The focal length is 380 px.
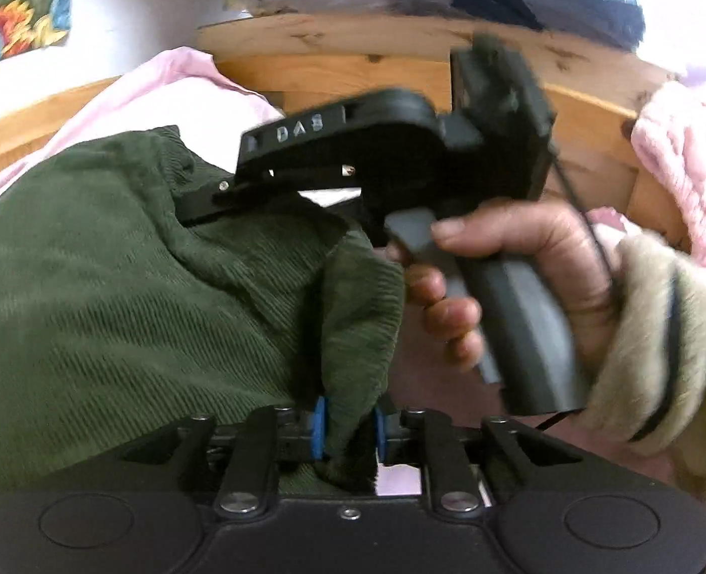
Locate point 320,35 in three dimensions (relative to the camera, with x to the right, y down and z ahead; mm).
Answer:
(-44, -339, 420)

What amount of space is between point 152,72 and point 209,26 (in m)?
0.162

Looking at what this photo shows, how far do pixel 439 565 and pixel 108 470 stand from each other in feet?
0.218

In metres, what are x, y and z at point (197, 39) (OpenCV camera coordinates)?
(-0.281, -0.451, 0.527)

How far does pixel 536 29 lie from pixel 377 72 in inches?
7.99

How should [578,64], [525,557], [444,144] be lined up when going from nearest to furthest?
1. [525,557]
2. [444,144]
3. [578,64]

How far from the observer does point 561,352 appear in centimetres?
13.4

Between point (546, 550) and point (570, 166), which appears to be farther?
point (570, 166)

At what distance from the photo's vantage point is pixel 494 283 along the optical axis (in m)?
0.145

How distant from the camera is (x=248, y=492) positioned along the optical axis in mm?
60

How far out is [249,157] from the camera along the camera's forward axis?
14.9cm

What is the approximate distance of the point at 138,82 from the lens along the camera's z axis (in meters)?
0.419

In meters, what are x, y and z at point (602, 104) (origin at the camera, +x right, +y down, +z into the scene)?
(0.286, -0.213, 0.321)

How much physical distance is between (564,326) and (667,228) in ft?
1.218

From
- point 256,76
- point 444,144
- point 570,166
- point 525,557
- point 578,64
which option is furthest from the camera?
point 256,76

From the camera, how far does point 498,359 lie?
5.58 inches

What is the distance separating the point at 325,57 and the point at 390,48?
91 millimetres

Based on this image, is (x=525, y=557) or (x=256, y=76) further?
(x=256, y=76)

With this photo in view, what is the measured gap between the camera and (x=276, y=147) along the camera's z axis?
14.3 cm

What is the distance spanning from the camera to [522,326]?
0.452 feet

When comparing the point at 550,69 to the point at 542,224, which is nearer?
the point at 542,224

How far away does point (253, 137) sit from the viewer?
0.154 metres

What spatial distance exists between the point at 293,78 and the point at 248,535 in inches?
21.23
